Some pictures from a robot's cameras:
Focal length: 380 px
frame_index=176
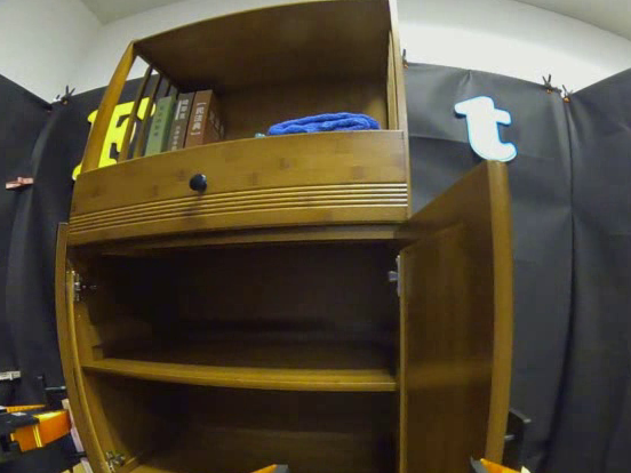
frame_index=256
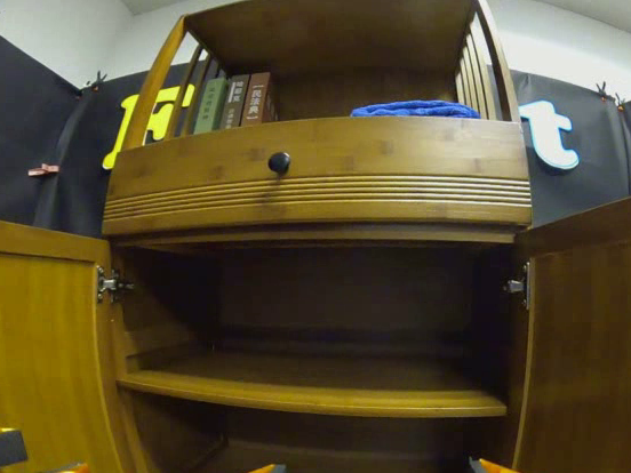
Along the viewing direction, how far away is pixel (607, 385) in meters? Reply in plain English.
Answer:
Depth: 0.180 m.
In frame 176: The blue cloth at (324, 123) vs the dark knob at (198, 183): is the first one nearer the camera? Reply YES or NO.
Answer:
NO
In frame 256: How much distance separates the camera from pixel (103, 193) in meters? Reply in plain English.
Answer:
Approximately 0.940 m.
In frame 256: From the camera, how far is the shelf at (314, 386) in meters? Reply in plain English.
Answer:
Looks like 0.466 m.
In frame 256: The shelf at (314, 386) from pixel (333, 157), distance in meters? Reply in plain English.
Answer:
0.344 m
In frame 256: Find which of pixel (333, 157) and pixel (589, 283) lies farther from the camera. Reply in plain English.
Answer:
Pixel (333, 157), I'd say.
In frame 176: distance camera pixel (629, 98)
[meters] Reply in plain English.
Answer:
Depth: 0.768 m.
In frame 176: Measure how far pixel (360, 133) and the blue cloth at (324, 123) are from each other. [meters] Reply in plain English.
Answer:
I get 0.118 m.
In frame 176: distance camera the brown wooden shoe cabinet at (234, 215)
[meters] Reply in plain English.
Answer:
Close to 0.495 m.
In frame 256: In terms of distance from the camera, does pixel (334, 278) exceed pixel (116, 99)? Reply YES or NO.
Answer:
NO
